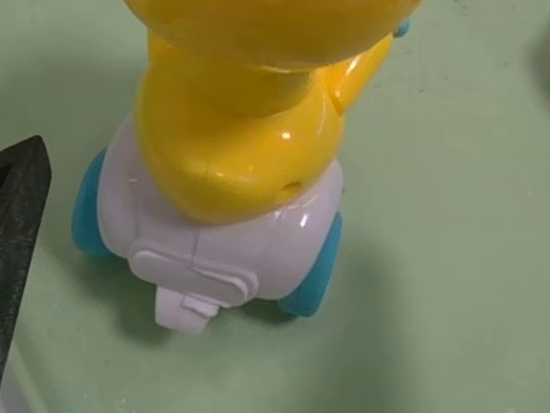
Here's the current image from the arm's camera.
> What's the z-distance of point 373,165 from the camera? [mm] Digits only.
179
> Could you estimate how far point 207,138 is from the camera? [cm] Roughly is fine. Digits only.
12
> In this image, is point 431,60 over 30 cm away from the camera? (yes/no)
no
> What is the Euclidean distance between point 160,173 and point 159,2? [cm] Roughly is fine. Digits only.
5
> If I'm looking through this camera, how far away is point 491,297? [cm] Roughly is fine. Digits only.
17
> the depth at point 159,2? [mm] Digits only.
80
